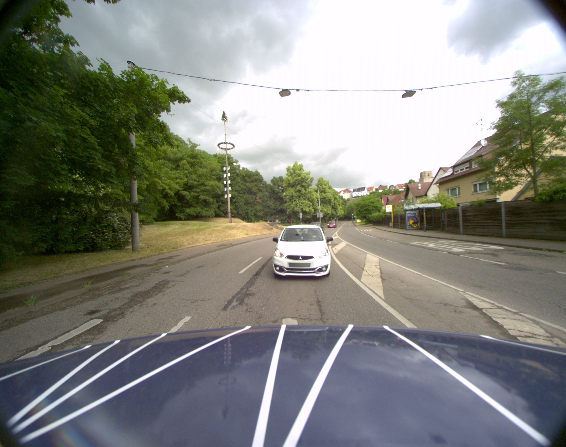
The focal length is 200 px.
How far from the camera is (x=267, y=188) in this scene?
62749mm

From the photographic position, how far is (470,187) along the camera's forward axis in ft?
82.4

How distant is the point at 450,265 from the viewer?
709 centimetres

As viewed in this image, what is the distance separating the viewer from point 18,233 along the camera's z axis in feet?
21.4

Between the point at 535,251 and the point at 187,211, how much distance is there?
39678mm

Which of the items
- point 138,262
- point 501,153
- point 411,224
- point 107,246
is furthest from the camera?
point 411,224

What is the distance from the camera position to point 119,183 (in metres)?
6.55

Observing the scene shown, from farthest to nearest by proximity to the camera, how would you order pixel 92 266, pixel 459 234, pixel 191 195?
1. pixel 191 195
2. pixel 459 234
3. pixel 92 266

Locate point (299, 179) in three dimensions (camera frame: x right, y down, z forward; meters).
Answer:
(3.33, -10.23, 44.23)

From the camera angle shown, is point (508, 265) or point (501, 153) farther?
point (501, 153)

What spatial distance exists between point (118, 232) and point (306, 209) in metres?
35.2

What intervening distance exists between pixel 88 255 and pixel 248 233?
592 inches

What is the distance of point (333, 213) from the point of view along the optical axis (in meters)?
67.9

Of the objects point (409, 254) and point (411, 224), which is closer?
point (409, 254)

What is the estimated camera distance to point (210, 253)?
35.9ft

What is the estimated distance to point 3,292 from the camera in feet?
16.4

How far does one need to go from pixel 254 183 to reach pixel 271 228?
3405 centimetres

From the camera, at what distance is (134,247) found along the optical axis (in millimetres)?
10022

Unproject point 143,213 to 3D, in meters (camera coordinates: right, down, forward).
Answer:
(-6.07, -0.54, 8.57)

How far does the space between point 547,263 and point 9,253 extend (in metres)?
16.7

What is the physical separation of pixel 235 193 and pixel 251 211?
47.7 feet

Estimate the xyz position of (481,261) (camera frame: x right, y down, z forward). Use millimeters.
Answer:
(7471, 1367, 7533)

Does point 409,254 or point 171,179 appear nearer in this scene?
point 409,254
